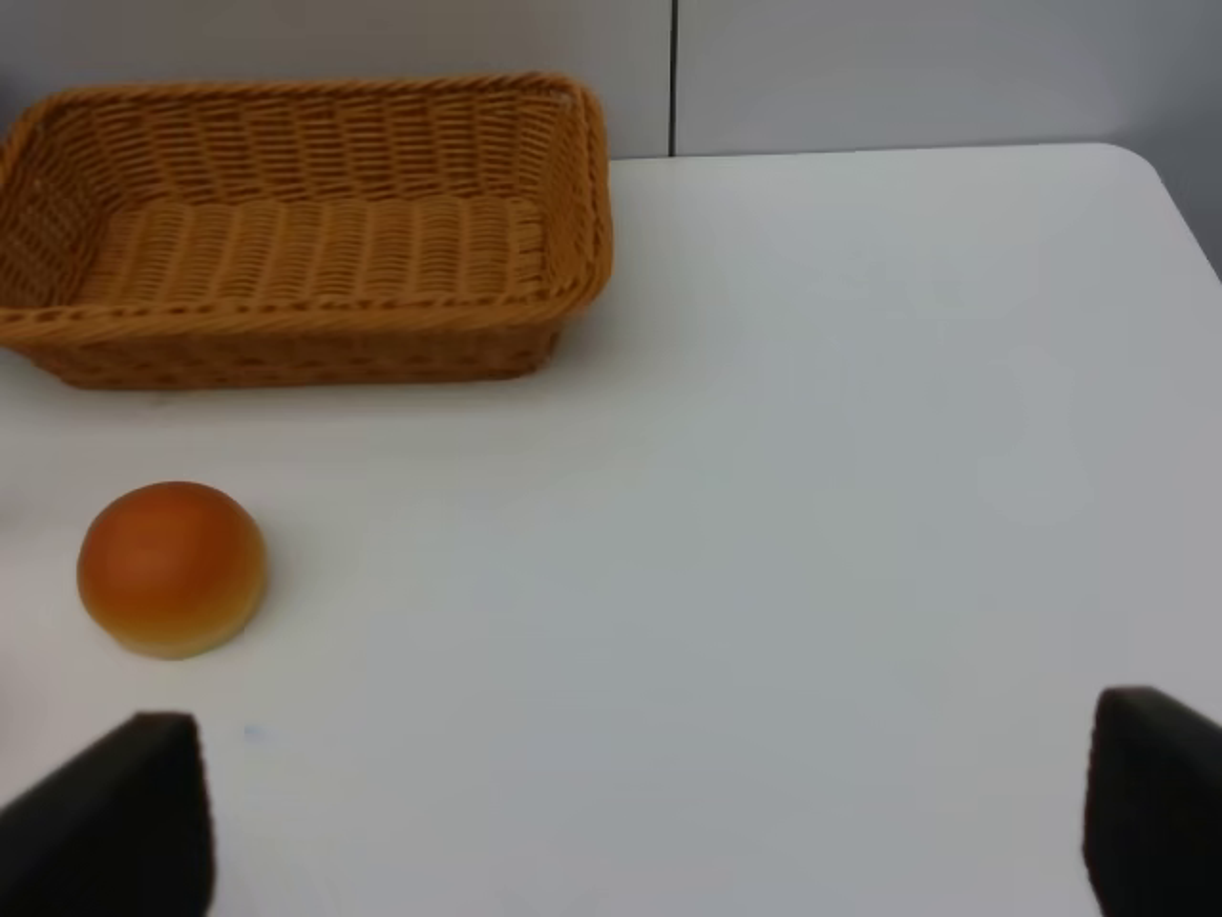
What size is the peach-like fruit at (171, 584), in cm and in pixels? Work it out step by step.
Actual size ≈ 6.6 cm
Endpoints: (171, 482), (171, 658)
Apparent size = 658 - 482 = 176 px
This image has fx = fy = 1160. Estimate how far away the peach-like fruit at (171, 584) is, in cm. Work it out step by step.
Depth = focal length × actual size / apparent size = 1160 × 6.6 / 176 = 43.5 cm
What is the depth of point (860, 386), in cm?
55.0
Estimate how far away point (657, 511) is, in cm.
50.0
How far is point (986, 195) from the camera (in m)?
0.651
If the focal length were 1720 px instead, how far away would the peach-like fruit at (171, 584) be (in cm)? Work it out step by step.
Depth = focal length × actual size / apparent size = 1720 × 6.6 / 176 = 64.5 cm
